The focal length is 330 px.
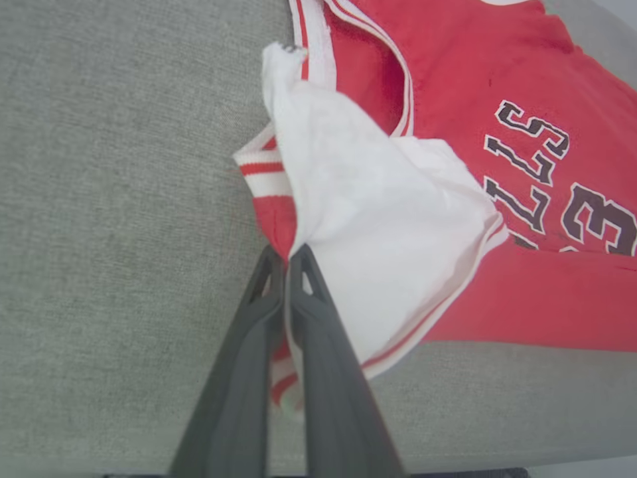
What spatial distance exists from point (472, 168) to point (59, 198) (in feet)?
0.724

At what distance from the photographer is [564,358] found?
0.765 ft

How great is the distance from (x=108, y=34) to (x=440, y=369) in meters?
0.249

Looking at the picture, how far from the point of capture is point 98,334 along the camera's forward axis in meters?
0.128

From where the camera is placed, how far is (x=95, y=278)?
0.130m

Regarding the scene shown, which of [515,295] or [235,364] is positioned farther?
[515,295]

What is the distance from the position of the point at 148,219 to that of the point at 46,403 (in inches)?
3.25

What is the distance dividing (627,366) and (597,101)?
222mm

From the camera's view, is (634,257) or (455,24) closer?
(455,24)

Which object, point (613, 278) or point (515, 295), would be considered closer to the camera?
point (515, 295)

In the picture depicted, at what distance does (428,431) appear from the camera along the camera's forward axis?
0.630 feet

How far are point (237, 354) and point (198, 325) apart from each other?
88 millimetres

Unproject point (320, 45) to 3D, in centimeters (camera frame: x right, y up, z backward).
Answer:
(0.1, 10.7, -17.6)

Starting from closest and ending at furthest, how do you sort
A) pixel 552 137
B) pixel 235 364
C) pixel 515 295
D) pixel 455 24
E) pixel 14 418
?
pixel 235 364 < pixel 14 418 < pixel 515 295 < pixel 455 24 < pixel 552 137

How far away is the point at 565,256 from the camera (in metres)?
0.226

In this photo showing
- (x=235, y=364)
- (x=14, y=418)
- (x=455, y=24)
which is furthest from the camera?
(x=455, y=24)

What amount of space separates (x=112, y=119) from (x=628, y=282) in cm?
35.3

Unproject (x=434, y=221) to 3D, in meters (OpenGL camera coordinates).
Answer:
(0.050, 0.008, -0.144)

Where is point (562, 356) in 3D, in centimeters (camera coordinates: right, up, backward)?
(17.0, -8.3, -23.2)

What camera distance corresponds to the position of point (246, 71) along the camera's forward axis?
16.5 cm

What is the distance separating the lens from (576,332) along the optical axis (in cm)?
22.5

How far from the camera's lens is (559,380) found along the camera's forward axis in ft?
0.759

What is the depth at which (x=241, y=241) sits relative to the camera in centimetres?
15.5
